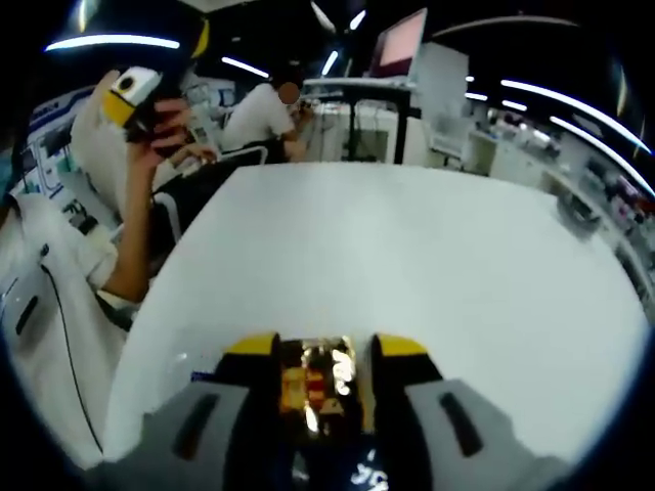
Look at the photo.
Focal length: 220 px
Do you see a white table anywhere? Return a boolean.

true

Need the farther of the spot at (397, 325) and the spot at (441, 81) from the camera.

the spot at (441, 81)

